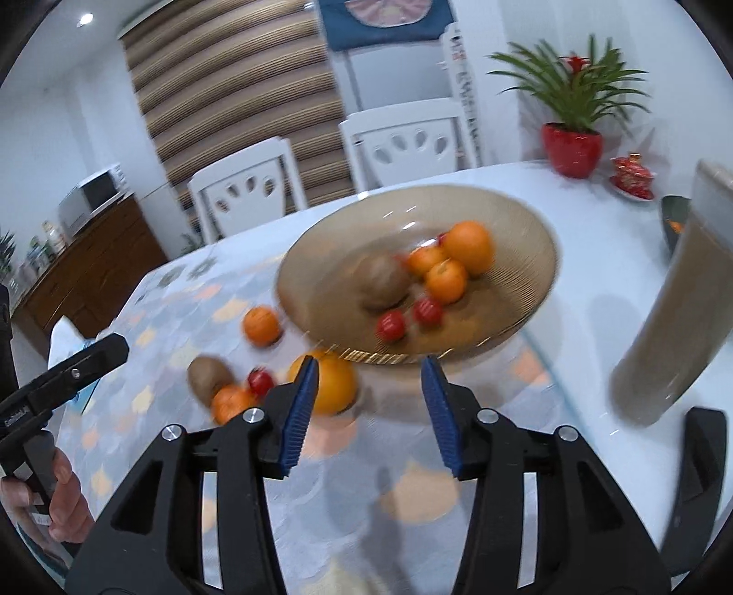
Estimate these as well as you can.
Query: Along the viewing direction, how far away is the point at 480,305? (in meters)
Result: 0.268
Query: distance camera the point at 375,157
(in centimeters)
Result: 73.1
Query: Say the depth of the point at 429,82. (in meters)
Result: 0.866
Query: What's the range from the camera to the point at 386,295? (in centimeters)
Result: 27.6
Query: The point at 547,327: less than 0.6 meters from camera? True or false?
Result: True
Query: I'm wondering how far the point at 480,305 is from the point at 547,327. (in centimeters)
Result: 7.5
